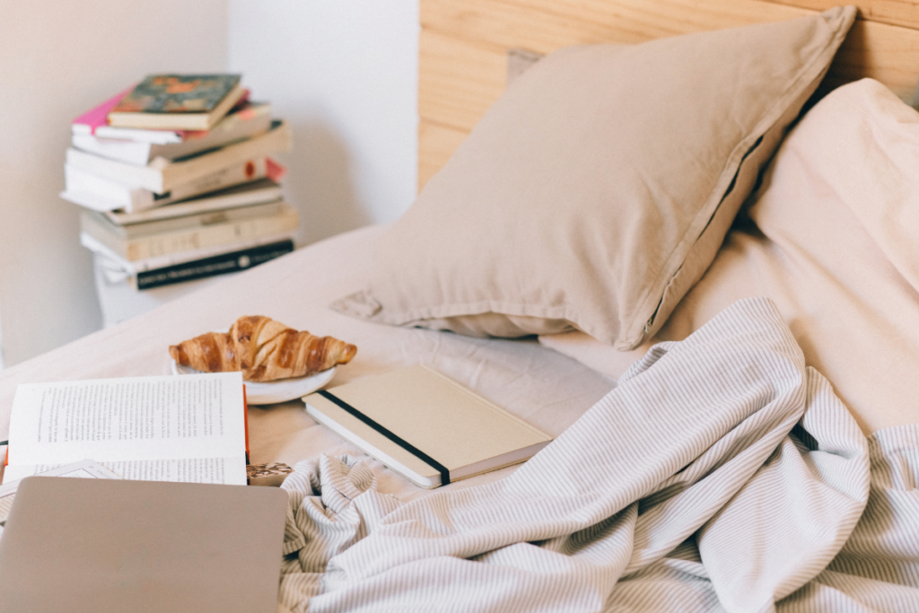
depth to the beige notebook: 1.03 m
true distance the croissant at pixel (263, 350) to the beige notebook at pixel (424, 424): 0.15 m
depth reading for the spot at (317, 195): 1.79 m
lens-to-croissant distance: 1.08 m
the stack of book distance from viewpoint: 1.48 m
